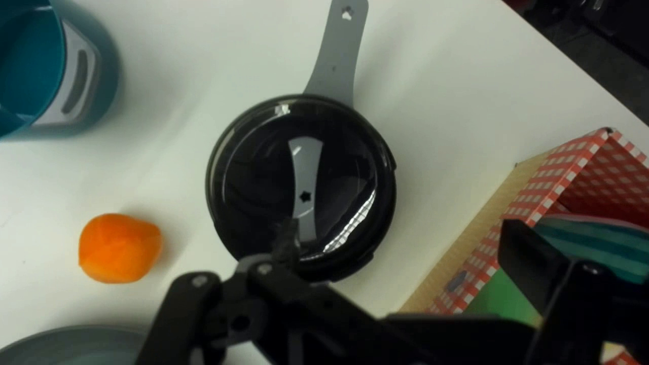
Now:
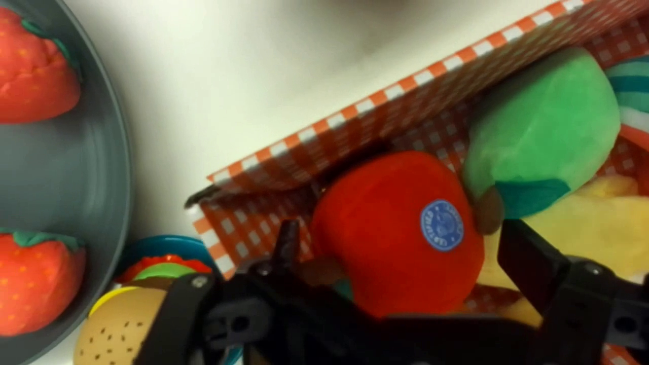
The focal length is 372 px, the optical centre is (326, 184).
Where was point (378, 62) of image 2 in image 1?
[367, 267]
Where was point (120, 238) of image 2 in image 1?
out of view
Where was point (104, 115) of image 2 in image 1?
out of view
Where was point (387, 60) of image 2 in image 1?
[372, 264]
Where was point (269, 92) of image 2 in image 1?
hidden
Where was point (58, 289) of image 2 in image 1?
out of view
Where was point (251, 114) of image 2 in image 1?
hidden
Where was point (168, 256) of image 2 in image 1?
out of view
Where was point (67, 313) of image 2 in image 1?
out of view
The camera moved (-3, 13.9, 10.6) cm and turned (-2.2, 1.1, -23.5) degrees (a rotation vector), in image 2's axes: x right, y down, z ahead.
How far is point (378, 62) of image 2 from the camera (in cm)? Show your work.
Match in image 1: (367, 267)
Lens distortion: small
Corrected for the turn = (367, 267) rotated by (2.2, -1.1, 23.5) degrees = (326, 260)
Shift in y = 260 - 62 = 198 px
Pixels from centre = 260 - 184 = 76 px
Depth = (focal length * move down - pixels from centre * move ahead) / shift = (372 * 13.9 - 76 * 10.6) / 198 = (5170.8 - 805.6) / 198 = 4365.2 / 198 = 22.0 cm
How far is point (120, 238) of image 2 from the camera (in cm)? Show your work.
Match in image 1: out of view, so can't triangulate
Depth ~ 19.0 cm
